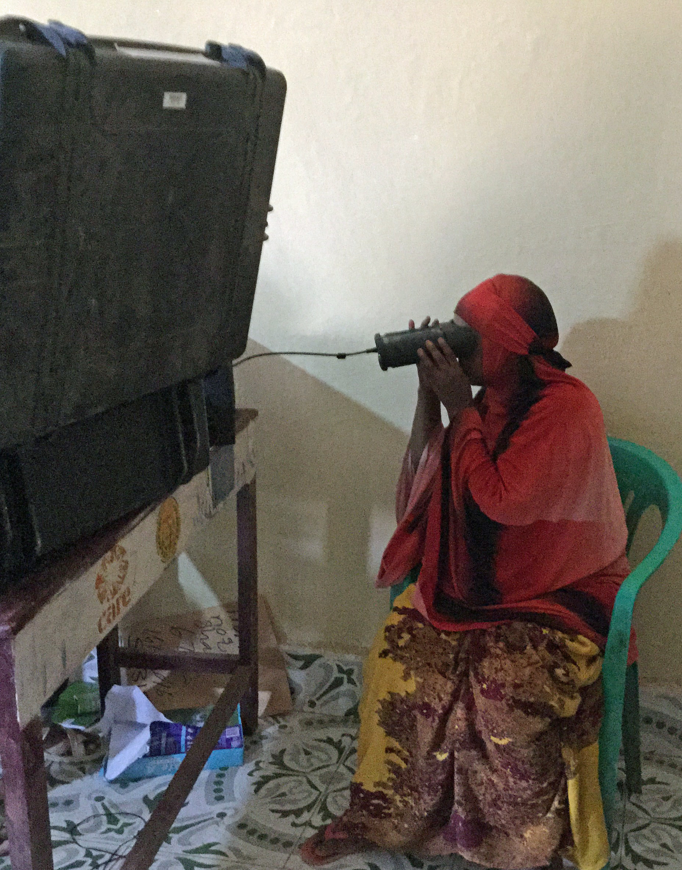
[request] Depth to the black iris scanner device, please.
[reply] About 2.39 m.
[request] Depth to the crumpled white paper, please.
[reply] About 2.67 m.
[request] Depth to the red headscarf, please.
[reply] About 2.33 m.
